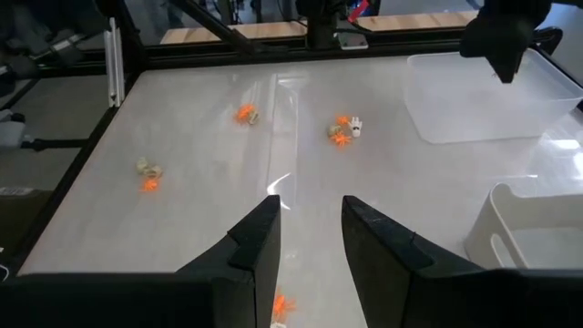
Of point (406, 297) and point (39, 223), which sits deeper in the scene? Format: JSON
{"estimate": "point (39, 223)"}
what is distance of point (116, 37) to the camera
[cm] Format: JSON
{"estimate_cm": 50.9}
Please tell me whether point (174, 263) or point (416, 48) is farther from the camera. Format: JSON
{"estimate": "point (416, 48)"}
Could you estimate how far point (369, 56) is from the camera, in cm? Format: JSON
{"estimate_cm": 56.4}
